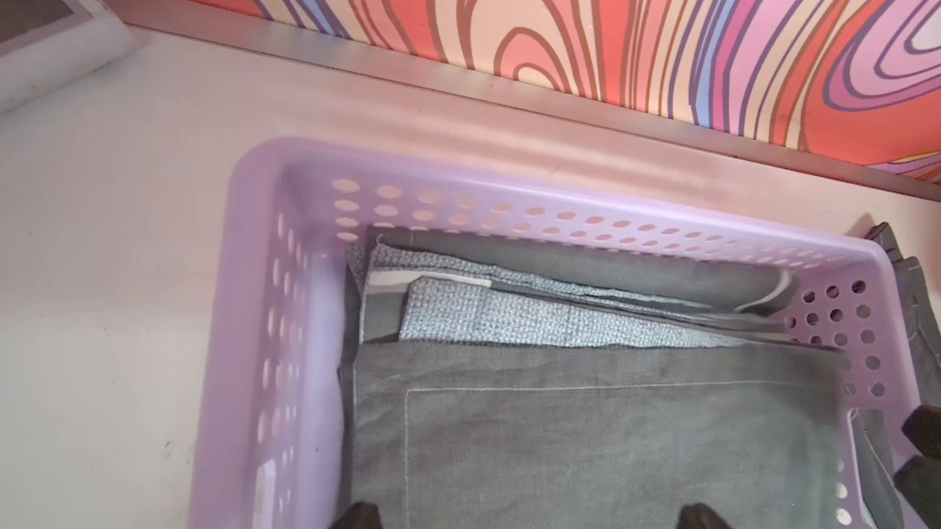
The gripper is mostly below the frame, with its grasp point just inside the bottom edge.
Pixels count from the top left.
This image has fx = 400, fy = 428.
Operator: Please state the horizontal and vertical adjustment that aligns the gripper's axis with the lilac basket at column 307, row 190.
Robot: Slide 78mm to the left and 55mm up.
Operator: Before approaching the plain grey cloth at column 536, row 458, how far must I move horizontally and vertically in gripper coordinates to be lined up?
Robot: Move 4mm to the right and 56mm down.
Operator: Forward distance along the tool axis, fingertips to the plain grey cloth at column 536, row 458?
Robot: Approximately 71mm.
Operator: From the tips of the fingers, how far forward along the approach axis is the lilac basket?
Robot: Looks like 83mm.
